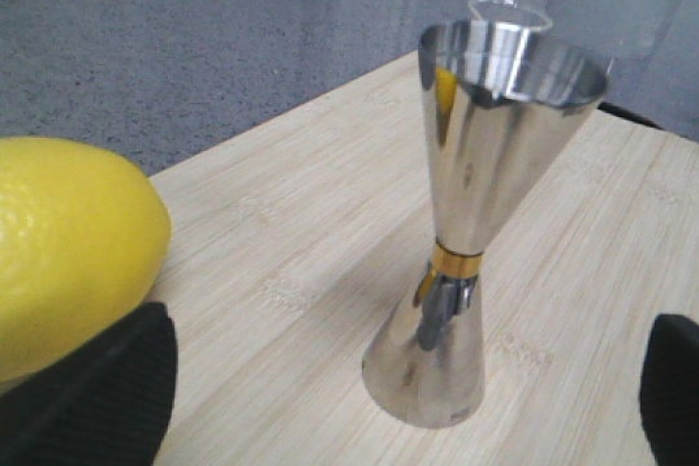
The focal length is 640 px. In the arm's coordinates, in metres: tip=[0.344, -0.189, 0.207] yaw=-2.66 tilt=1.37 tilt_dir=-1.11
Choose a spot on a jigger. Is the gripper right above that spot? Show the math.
Jigger: pixel (523, 108)
Going straight down, the gripper lands: below the picture
Offset right in the picture: about 0.019 m
Offset up in the picture: about 0.045 m
Picture right, in the arm's axes = (cos(yaw), sin(yaw)) = (cos(-2.66), sin(-2.66)) = (-0.886, -0.463)
Picture up, in the arm's axes = (-sin(yaw), cos(yaw)) = (0.463, -0.886)
Move = offset right * picture right + offset up * picture up = 0.019 * (-0.886, -0.463) + 0.045 * (0.463, -0.886) = (0.004, -0.049) m
New position = tip + move = (0.344, -0.189) + (0.004, -0.049) = (0.348, -0.238) m
Distance to move = sqrt(0.004^2 + (-0.049)^2) = 0.049 m
Lined up (within 0.02 m)? 0.049 >= 0.02, so no
